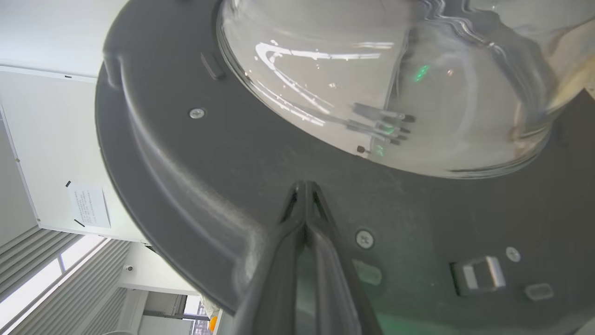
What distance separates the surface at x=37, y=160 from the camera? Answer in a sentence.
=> I'd say 31.0 inches.
